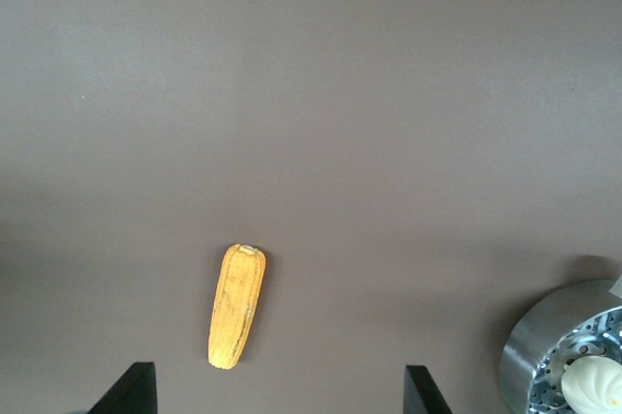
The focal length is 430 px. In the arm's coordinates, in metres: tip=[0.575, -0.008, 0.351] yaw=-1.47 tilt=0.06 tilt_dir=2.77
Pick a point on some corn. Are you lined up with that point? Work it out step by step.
Corn: at (241, 272)
Going straight down, the gripper lands at: (308, 221)
Gap right in the picture ≈ -0.074 m
Gap up in the picture ≈ -0.050 m
Picture right, in the arm's axes = (cos(yaw), sin(yaw)) = (cos(-1.47), sin(-1.47)) = (0.101, -0.995)
Picture up, in the arm's axes = (-sin(yaw), cos(yaw)) = (0.995, 0.101)
Move = gap right × picture right + gap up × picture up = -0.074 × (0.101, -0.995) + (-0.050) × (0.995, 0.101) = (-0.057, 0.069) m
Target = tip + move = (0.575, -0.008) + (-0.057, 0.069) = (0.518, 0.061) m
Length of the move = √((-0.057)² + 0.069²) = 0.089 m
Lined up (within 0.02 m)? 0.089 ≥ 0.02, so no
